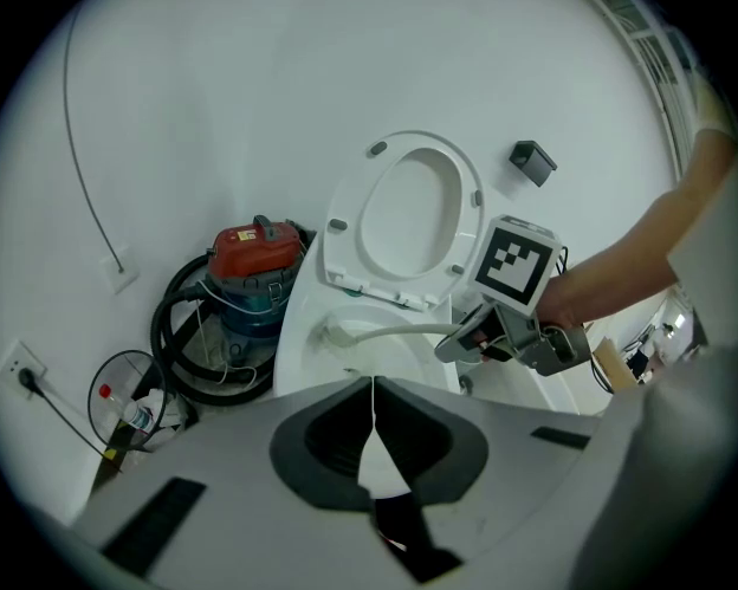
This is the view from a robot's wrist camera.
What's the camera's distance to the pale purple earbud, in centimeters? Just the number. not visible
